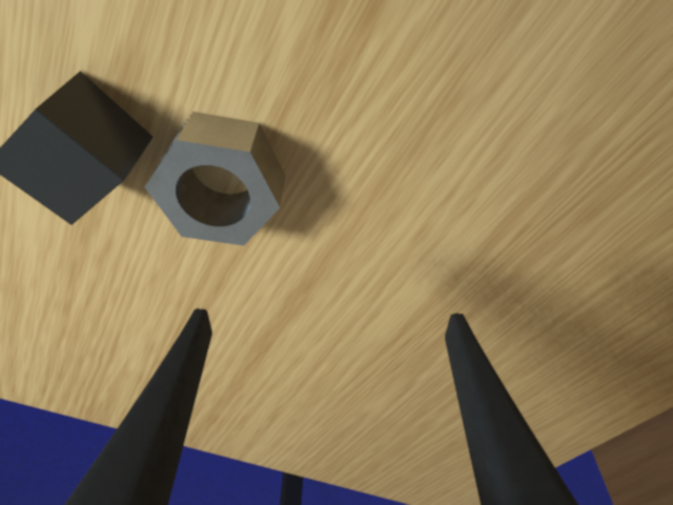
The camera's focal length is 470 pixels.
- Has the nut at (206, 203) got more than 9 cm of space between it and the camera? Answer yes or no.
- yes
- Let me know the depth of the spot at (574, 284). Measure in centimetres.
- about 20.8 cm
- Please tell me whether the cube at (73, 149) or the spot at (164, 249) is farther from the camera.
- the spot at (164, 249)
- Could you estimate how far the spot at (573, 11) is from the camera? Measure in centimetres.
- about 13.6 cm
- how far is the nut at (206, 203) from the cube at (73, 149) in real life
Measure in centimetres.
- about 4.7 cm
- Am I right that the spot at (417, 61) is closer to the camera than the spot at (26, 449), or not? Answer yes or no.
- yes
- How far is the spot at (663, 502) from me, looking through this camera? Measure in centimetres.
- about 46.3 cm
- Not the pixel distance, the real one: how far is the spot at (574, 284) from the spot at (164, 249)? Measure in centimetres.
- about 17.8 cm
